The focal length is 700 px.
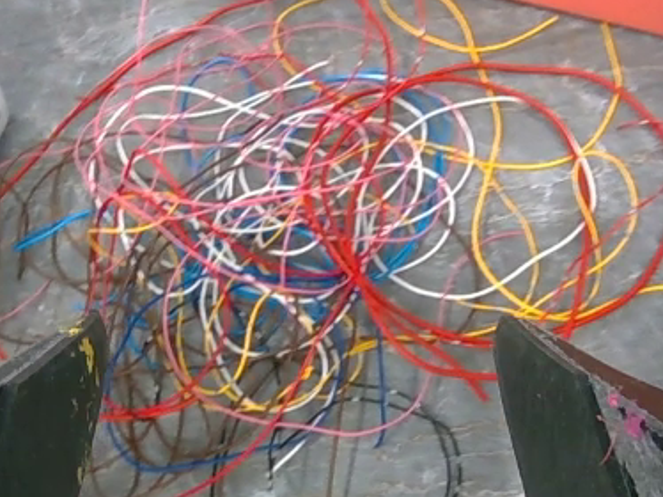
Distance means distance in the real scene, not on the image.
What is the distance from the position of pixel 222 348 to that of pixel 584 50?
261 mm

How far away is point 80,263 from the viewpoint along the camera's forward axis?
1.299ft

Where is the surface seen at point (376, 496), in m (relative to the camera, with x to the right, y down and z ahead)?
(0.021, 0.115, 0.323)

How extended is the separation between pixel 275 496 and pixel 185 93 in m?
0.25

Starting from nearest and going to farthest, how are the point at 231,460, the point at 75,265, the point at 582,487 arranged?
the point at 582,487 < the point at 231,460 < the point at 75,265

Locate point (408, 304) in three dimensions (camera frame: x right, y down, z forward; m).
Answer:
(0.039, 0.028, 0.355)

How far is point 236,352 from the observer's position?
0.35 meters

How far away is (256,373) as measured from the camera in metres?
0.35

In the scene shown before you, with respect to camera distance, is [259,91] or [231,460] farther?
[259,91]

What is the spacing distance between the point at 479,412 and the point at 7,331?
10.29 inches

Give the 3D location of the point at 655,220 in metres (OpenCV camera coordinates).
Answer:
(0.162, -0.014, 0.352)

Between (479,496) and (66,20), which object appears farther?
(66,20)

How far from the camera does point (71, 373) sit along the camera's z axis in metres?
0.13

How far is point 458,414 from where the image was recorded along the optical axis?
331 mm

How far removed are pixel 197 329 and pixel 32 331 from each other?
0.10 meters

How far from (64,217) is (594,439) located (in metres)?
0.37

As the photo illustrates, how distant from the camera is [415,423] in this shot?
332mm

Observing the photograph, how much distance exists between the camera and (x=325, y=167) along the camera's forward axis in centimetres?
36.4

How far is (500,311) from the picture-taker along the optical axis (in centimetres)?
34.5

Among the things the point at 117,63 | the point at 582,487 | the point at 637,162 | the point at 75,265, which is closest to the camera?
the point at 582,487

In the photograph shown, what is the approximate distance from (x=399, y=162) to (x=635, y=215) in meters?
0.12

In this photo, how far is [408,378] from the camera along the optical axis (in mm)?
341

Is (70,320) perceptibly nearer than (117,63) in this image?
Yes
